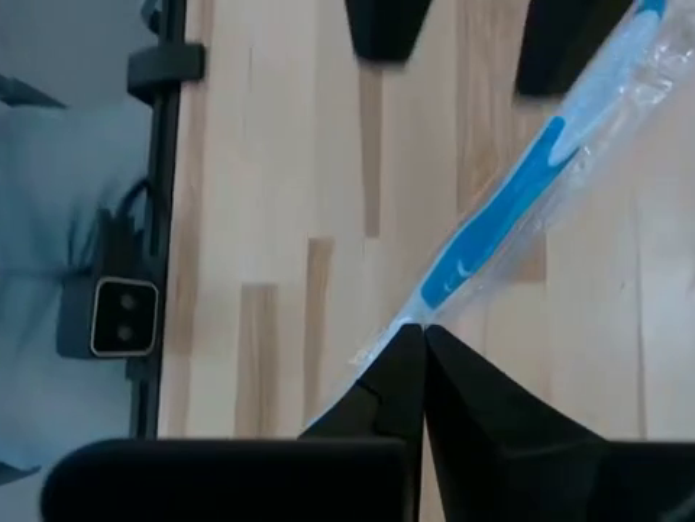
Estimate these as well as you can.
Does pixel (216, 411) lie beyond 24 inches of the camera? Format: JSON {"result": false}
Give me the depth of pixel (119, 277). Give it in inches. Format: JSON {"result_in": 11.0}
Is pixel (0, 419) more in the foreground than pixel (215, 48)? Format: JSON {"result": false}
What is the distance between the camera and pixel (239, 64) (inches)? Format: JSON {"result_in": 12.4}
